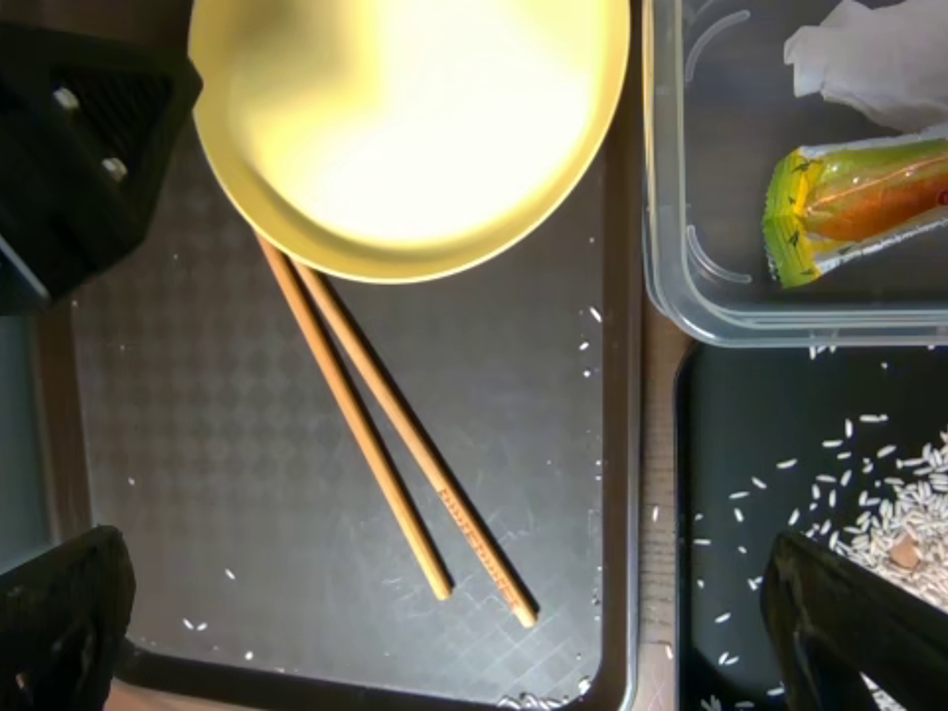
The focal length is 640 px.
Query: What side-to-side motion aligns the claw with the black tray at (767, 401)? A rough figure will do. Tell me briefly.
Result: I'd say 13 centimetres to the right.
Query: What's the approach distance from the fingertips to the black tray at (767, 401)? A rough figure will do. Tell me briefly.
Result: The black tray at (767, 401) is 15 centimetres ahead.
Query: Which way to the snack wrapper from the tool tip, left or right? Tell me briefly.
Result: Confirmed: right.
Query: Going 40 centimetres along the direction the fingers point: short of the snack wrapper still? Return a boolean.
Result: false
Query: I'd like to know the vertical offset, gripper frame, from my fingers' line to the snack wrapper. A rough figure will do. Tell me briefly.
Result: Move 3 centimetres up.
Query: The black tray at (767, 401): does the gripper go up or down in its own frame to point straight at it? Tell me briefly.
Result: Go down.
